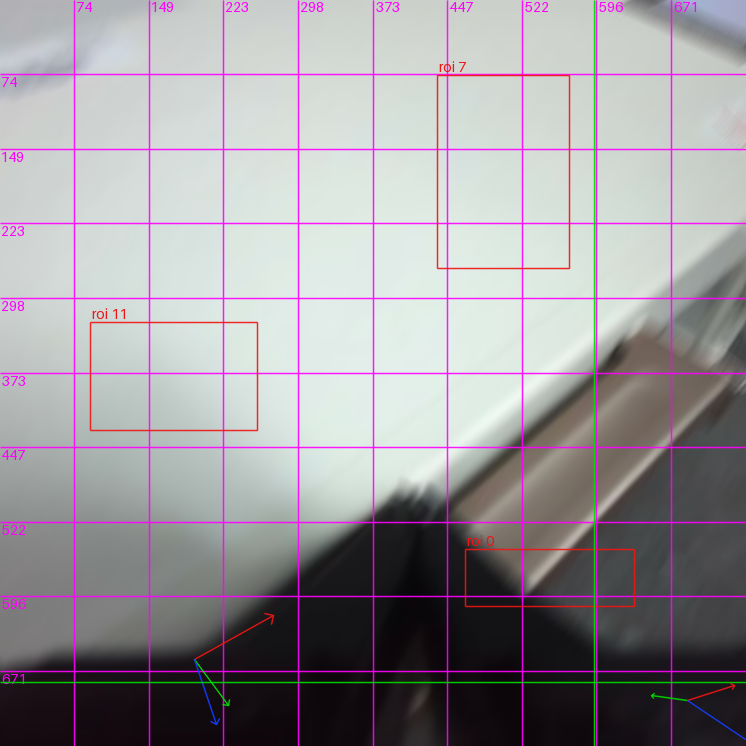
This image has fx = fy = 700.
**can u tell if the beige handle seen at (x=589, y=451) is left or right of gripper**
right

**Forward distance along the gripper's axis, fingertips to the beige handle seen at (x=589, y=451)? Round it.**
approximately 0.04 m

